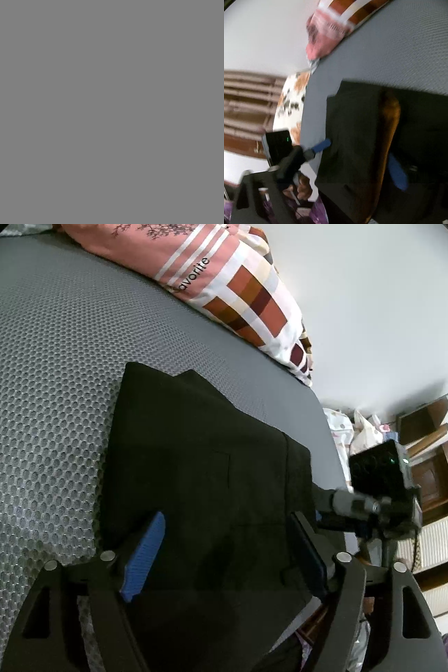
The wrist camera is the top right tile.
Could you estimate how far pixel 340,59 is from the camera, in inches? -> 11.9 inches.
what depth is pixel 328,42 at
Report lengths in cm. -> 31.6 centimetres.
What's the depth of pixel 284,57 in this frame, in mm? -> 669 millimetres.
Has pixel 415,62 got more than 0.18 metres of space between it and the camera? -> No.
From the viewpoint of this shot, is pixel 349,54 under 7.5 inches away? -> No.
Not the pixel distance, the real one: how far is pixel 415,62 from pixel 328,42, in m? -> 0.316 metres.
